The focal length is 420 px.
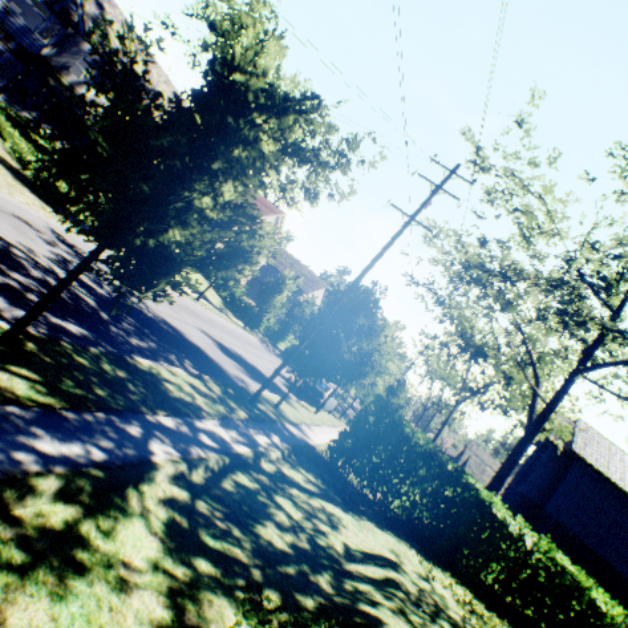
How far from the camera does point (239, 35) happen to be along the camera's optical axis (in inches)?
1223

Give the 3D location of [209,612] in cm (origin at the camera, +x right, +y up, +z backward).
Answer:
(-116, -339, -526)

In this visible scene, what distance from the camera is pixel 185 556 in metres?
5.92

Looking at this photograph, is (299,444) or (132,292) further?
(299,444)

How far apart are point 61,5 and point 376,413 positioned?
30.7 m

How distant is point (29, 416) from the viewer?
5.93 meters

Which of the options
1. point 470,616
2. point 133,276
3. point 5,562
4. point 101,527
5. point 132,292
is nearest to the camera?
point 5,562

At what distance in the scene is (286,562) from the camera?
7.53 m

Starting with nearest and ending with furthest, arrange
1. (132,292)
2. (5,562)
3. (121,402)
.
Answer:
(5,562) → (132,292) → (121,402)

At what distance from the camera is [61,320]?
9.69m

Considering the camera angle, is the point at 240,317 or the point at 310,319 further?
the point at 240,317

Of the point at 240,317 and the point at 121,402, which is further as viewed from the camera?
the point at 240,317

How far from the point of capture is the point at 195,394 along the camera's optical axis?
11.7 metres

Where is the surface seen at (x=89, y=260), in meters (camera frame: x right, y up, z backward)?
(-3.49, 0.87, -7.06)

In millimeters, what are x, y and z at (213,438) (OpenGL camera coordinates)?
(-2172, -2717, -9922)

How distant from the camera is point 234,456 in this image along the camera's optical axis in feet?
32.6

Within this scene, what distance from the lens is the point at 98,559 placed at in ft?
16.1

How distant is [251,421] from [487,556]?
29.7ft

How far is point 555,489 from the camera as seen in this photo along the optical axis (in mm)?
22582

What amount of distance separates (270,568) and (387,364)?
1778 cm

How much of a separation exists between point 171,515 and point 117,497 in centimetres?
89

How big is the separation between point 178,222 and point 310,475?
9.46 meters

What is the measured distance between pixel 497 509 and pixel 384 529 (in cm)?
424
